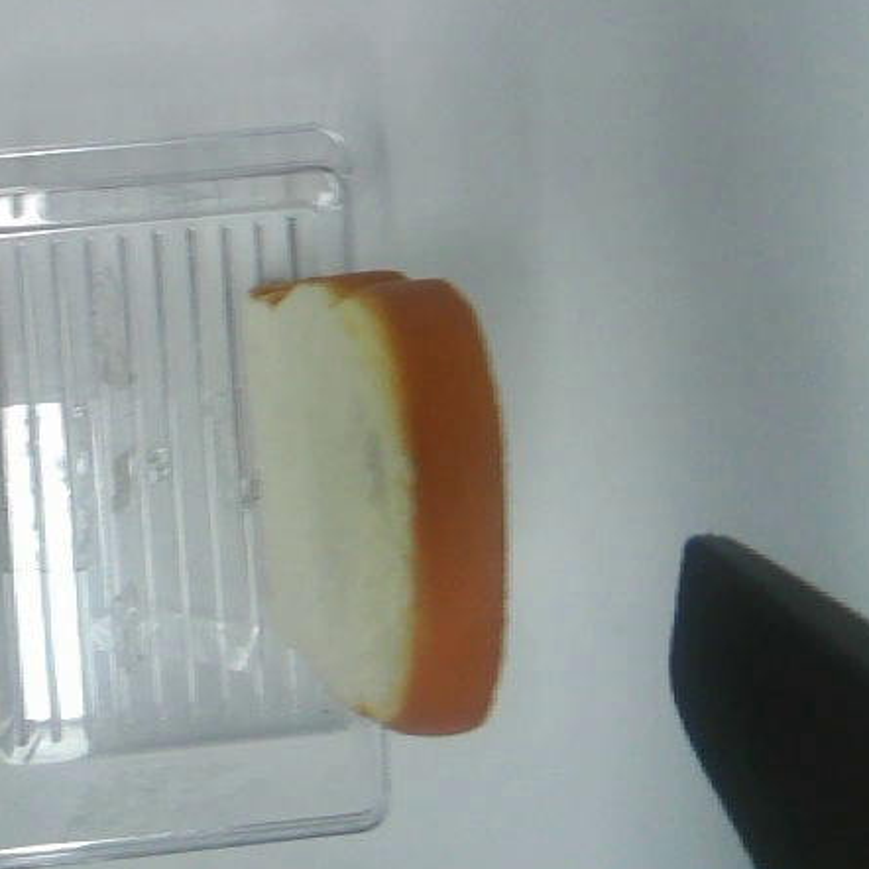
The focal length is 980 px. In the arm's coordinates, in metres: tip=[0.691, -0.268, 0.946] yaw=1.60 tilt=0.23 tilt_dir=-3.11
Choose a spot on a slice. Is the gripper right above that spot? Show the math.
Slice: pixel (372, 394)
Going straight down, the gripper lands at: (301, 428)
Offset right in the image ≈ 0.012 m
Offset up in the image ≈ 0.016 m
Image right, in the arm's axes = (cos(yaw), sin(yaw)) = (cos(1.60), sin(1.60)) = (-0.029, 1.000)
Image up, in the arm's axes = (-sin(yaw), cos(yaw)) = (-1.000, -0.029)
Move = offset right × image right + offset up × image up = 0.012 × (-0.029, 1.000) + 0.016 × (-1.000, -0.029) = (-0.016, 0.012) m
Goal = tip + move = (0.691, -0.268) + (-0.016, 0.012) = (0.675, -0.256) m
Length of the move = √((-0.016)² + 0.012²) = 0.02000 m
Lined up (within 0.02 m)? 0.02000 ≥ 0.02, so no
